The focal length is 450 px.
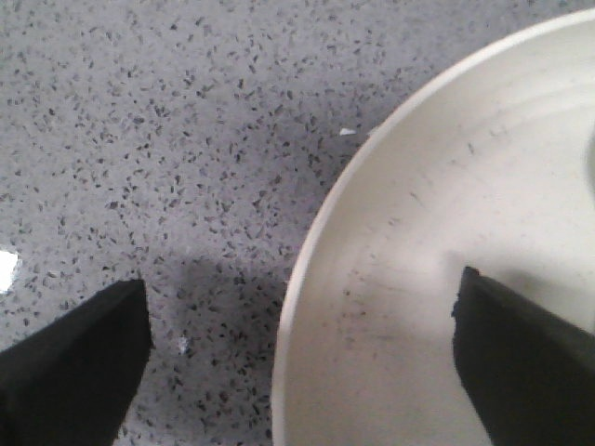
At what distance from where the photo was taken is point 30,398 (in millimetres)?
67

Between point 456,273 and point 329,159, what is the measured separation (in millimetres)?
52

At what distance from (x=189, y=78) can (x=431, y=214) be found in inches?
3.60

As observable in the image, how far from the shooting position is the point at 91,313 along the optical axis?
8.9 cm

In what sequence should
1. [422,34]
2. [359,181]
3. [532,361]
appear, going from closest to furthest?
[532,361]
[359,181]
[422,34]

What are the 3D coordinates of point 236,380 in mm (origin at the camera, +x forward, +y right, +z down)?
(138, -19, 54)

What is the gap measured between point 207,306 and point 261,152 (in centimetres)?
5.2

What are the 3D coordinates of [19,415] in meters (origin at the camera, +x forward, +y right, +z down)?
(0.065, -0.040, 0.030)

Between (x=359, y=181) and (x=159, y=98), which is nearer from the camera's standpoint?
(x=359, y=181)

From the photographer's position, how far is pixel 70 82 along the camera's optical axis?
0.524 ft

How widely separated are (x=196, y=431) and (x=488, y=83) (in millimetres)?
130

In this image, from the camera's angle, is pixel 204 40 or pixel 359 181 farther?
pixel 204 40

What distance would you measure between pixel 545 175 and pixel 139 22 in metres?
0.142

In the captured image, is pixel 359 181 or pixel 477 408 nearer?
pixel 477 408

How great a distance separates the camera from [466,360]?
10.4 centimetres

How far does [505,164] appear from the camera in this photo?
135mm

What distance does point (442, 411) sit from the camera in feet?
0.428

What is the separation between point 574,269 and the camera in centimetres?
13.2

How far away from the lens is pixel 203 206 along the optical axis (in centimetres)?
14.8

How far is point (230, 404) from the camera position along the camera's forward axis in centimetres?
13.7

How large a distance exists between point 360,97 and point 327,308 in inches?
2.67

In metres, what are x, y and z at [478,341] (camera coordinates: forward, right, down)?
(0.100, 0.039, 0.030)

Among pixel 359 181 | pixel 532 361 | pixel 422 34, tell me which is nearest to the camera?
pixel 532 361
